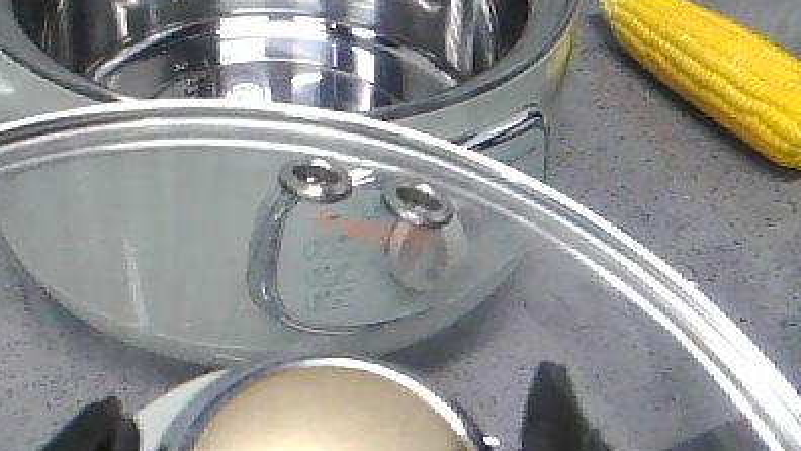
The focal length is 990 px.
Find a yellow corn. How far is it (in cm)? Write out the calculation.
Location: (755, 87)
Edges: (697, 106), (745, 29)
Size in pixels = √((745 − 697)² + (106 − 29)²) = 91 px
Real size ≈ 4.7 cm
Distance from the camera = focal length × real size ÷ size in pixels = 990 × 4.7 ÷ 91 = 51.1 cm
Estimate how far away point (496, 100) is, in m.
0.336
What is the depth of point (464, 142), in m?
0.333
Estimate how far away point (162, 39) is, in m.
0.489
